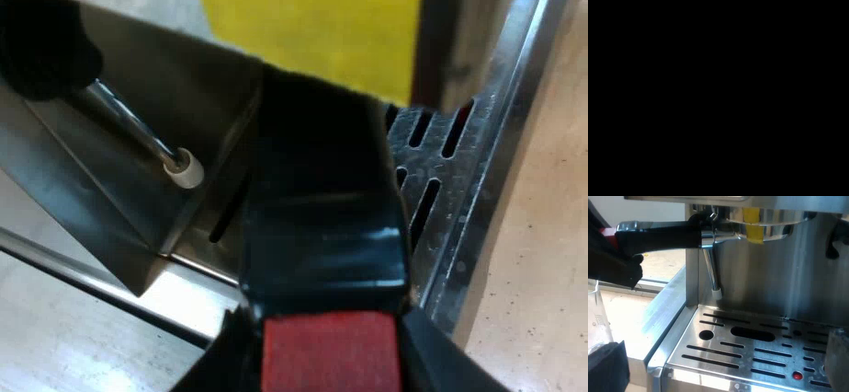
the surface at (641, 273) further from lens than the drip tray at pixel (743, 318)
Return a boolean.
false

From where this photo was taken, how far away is the surface at (627, 267)? Measure in m.
0.219 metres

With the surface at (760, 287) as zero, what's the depth of the surface at (674, 258)? Measure in m.
0.319 metres

How much is the distance from the drip tray at pixel (743, 318) to the surface at (767, 265)? Measure in m.
0.082 metres

What is the depth value of the surface at (767, 265)? Measure in m.
0.313 metres

The surface at (791, 248) from the surface at (641, 273), distance? Measure in m.
0.173 metres

